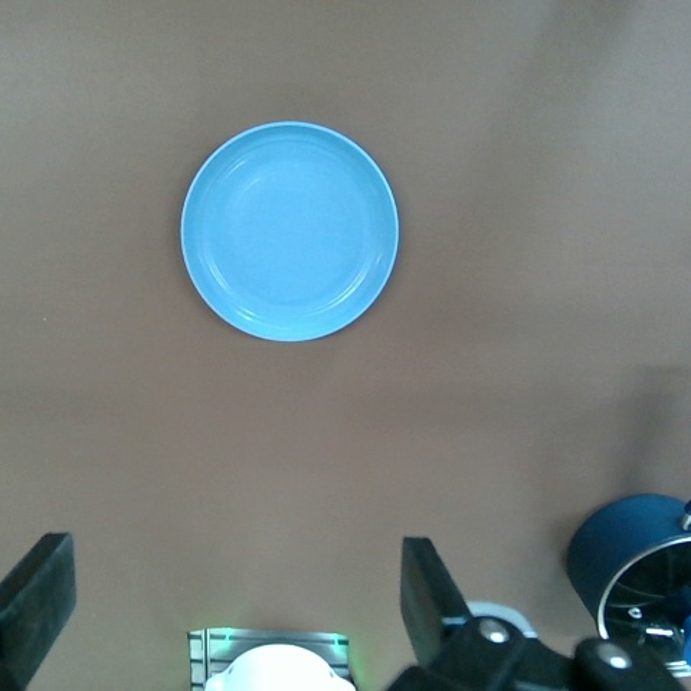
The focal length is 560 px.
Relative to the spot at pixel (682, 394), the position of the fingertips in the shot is lower.
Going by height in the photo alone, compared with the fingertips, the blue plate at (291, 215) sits higher.
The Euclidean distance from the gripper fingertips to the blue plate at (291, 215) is 15.9in.
